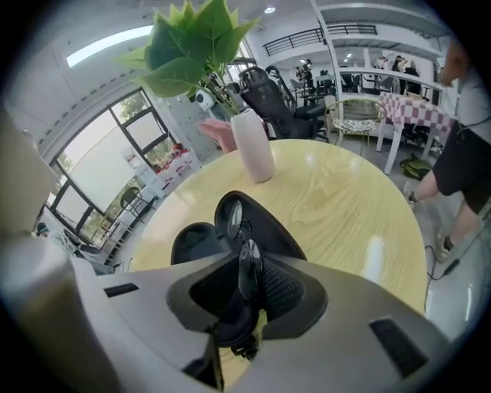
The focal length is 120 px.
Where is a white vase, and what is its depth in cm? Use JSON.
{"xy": [249, 135], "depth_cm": 16.9}
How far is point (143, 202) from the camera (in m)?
2.132
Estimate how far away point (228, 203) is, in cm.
17.9
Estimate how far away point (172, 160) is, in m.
2.519
